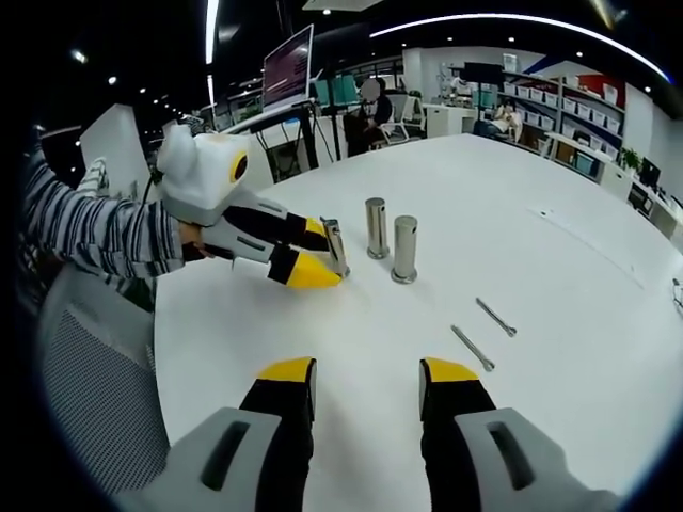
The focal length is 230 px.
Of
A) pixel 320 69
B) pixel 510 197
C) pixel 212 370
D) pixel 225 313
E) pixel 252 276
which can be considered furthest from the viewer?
pixel 320 69

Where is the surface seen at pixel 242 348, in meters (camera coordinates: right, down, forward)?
(-0.103, 0.080, 0.177)

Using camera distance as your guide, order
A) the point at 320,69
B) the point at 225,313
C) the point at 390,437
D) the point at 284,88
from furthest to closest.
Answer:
the point at 320,69 → the point at 284,88 → the point at 225,313 → the point at 390,437

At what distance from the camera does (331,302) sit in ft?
0.689

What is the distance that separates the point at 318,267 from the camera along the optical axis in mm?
198

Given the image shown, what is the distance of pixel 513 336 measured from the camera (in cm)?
15.3

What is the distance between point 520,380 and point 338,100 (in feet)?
6.145

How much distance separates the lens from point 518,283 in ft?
0.639

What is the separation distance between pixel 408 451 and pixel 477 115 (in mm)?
4225

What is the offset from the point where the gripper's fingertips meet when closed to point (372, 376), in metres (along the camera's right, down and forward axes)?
(0.009, 0.023, 0.026)

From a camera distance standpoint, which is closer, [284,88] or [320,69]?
[284,88]

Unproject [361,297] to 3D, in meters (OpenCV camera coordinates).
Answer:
(0.006, 0.034, 0.211)

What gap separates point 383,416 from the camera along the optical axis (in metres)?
0.127

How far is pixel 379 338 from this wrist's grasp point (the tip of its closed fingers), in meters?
0.052

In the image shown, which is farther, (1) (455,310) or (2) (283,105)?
(2) (283,105)

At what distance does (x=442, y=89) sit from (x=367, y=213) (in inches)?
220.34

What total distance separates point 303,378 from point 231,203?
0.173 meters

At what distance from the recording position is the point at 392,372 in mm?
152

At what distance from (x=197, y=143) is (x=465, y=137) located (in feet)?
3.146

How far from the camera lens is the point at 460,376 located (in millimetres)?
81

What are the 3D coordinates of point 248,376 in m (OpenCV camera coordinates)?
(-0.090, 0.096, 0.156)

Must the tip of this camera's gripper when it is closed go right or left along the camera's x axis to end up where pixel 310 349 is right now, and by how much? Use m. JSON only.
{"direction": "left", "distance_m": 0.041}

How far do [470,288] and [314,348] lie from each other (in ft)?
0.509

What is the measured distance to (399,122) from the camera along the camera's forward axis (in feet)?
7.062

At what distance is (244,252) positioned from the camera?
16.8 cm

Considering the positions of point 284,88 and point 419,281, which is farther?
point 284,88

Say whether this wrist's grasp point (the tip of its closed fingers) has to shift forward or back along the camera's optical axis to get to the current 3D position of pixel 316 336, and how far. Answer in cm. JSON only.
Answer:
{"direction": "forward", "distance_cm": 5.7}
